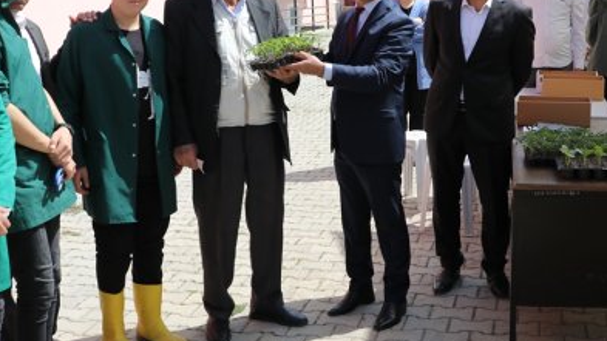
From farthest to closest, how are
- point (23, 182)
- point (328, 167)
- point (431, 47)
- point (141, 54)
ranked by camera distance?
point (328, 167) → point (431, 47) → point (141, 54) → point (23, 182)

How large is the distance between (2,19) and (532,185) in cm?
236

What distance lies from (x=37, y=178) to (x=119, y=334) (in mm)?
1163

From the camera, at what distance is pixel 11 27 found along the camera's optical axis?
11.3 ft

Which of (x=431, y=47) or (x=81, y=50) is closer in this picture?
(x=81, y=50)

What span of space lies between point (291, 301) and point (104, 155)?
5.52ft

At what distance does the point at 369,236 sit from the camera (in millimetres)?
4923

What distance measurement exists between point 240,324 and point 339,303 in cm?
61

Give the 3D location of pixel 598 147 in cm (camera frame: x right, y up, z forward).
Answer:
(141, 11, 390)

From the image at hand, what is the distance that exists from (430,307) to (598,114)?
1.89 meters

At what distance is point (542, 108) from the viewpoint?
4.96 meters

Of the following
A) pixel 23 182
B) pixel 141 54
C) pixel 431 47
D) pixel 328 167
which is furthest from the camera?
pixel 328 167

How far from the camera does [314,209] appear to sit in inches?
293

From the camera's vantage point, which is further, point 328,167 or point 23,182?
point 328,167

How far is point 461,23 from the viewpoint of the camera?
479cm

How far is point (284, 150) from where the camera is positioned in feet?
15.0

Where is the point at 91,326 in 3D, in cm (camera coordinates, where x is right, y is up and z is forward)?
(-119, -88, 489)

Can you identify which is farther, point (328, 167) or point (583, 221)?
point (328, 167)

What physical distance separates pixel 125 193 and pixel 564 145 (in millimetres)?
2110

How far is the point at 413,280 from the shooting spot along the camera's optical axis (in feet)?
17.7

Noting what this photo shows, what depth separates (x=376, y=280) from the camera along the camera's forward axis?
549 centimetres

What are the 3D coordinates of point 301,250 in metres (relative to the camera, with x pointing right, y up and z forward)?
(-0.01, -0.59, 6.21)

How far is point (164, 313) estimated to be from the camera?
16.5 ft
